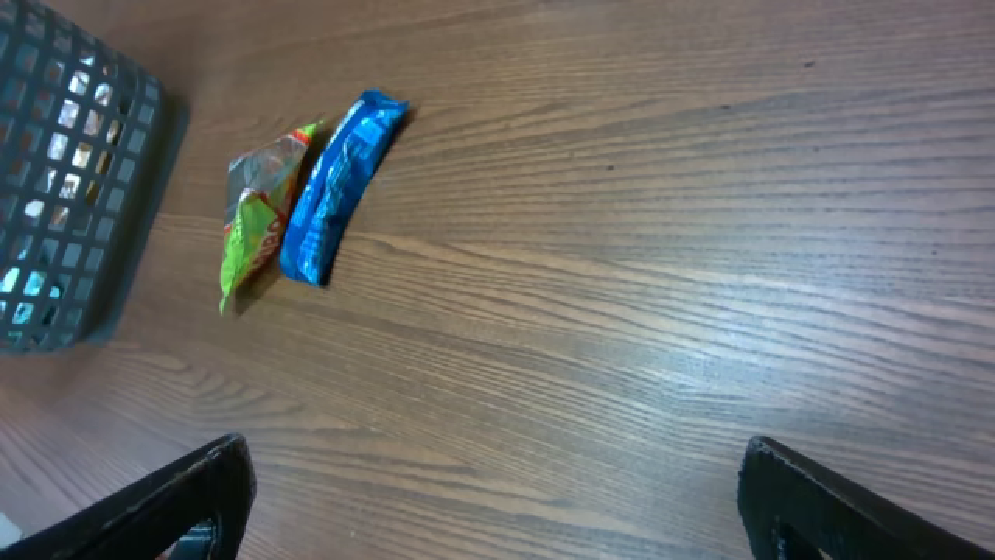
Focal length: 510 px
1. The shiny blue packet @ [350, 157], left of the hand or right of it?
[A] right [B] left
B
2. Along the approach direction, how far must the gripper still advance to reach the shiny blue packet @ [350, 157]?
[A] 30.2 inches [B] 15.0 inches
B
